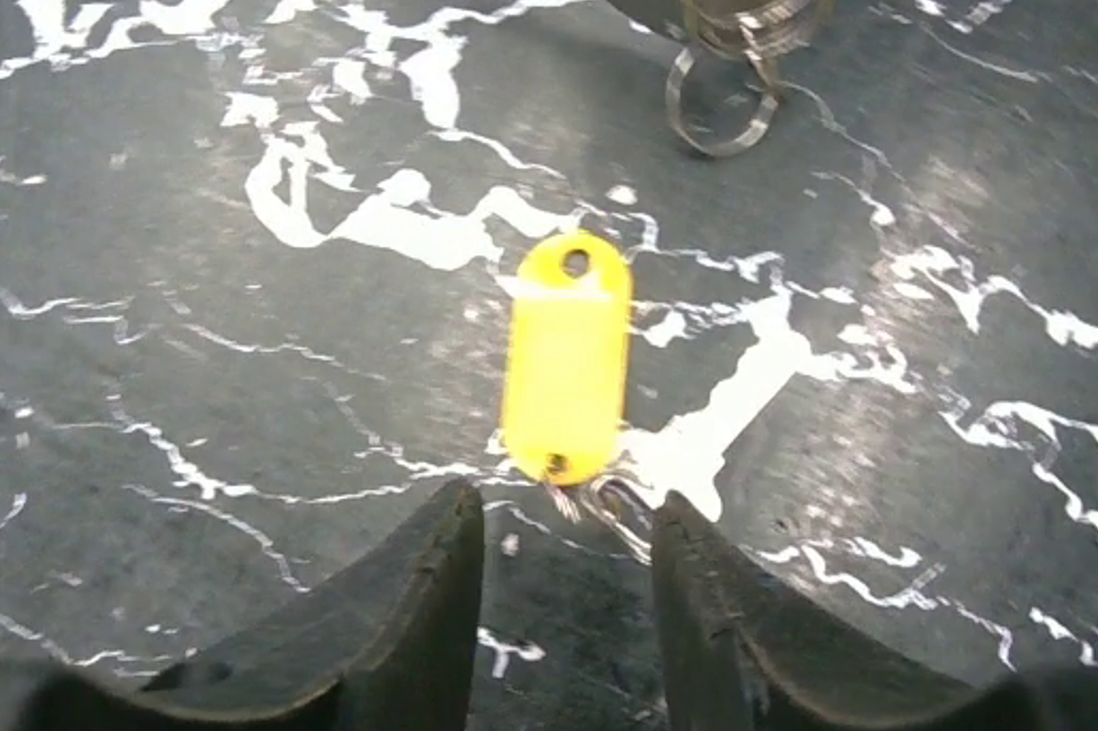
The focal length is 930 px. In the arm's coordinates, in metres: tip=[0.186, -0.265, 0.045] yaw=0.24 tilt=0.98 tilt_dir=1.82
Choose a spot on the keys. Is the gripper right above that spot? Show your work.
Keys: at (568, 359)
Where the gripper would land: (567, 499)
Offset right in the image ≈ -0.001 m
Offset up in the image ≈ 0.027 m
Image right, in the arm's axes = (cos(yaw), sin(yaw)) = (cos(0.24), sin(0.24)) = (0.971, 0.238)
Image up, in the arm's axes = (-sin(yaw), cos(yaw)) = (-0.238, 0.971)
Move = offset right × image right + offset up × image up = -0.001 × (0.971, 0.238) + 0.027 × (-0.238, 0.971) = (-0.007, 0.026) m
Goal = tip + move = (0.186, -0.265) + (-0.007, 0.026) = (0.179, -0.239) m
Length of the move = √((-0.007)² + 0.026²) = 0.027 m
Lined up (within 0.02 m)? 0.027 ≥ 0.02, so no
